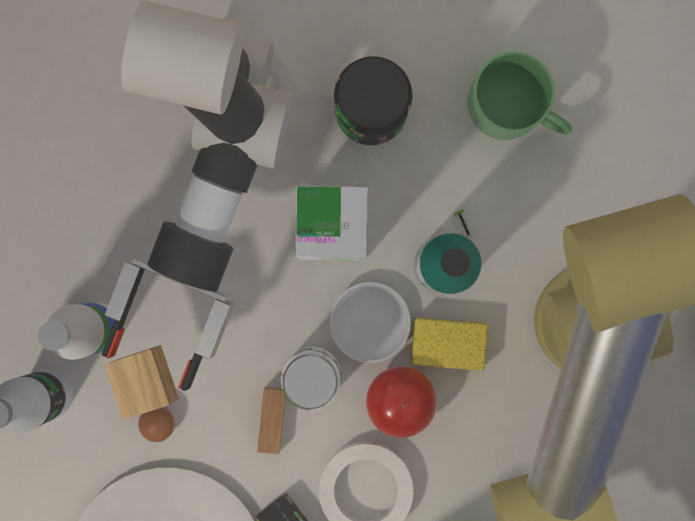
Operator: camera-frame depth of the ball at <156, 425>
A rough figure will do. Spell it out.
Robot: one hundred forty-seven centimetres
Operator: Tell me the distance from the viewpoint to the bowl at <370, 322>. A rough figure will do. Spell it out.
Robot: one hundred fifty-one centimetres
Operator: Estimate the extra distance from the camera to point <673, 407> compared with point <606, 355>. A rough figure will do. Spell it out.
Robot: thirty-two centimetres
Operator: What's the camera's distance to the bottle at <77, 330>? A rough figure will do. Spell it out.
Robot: one hundred thirty-two centimetres
